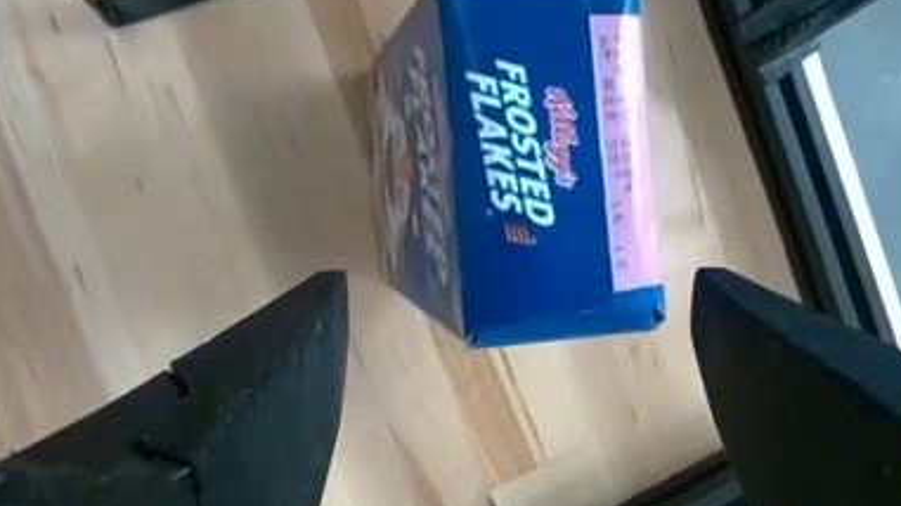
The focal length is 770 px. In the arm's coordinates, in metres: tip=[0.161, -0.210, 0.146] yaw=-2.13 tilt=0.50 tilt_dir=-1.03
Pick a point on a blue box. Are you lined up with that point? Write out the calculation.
Blue box: at (514, 169)
Spot straight below the gripper: (464, 282)
Gap right in the picture ≈ 0.009 m
Gap up in the picture ≈ 0.022 m
Picture right, in the arm's axes = (cos(yaw), sin(yaw)) = (cos(-2.13), sin(-2.13)) = (-0.531, -0.848)
Picture up, in the arm's axes = (-sin(yaw), cos(yaw)) = (0.848, -0.531)
Move = gap right · picture right + gap up · picture up = 0.009 · (-0.531, -0.848) + 0.022 · (0.848, -0.531) = (0.014, -0.019) m
Goal = tip + move = (0.161, -0.210) + (0.014, -0.019) = (0.175, -0.229) m
Length of the move = √(0.014² + (-0.019)²) = 0.024 m
Lined up (within 0.02 m)? 0.024 ≥ 0.02, so no
